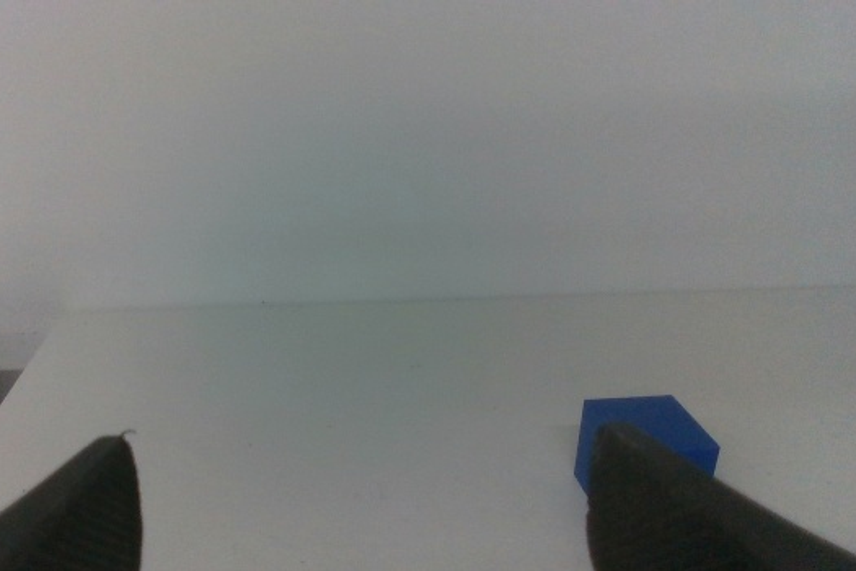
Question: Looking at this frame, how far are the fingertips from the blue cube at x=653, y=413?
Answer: That's about 32.1 cm.

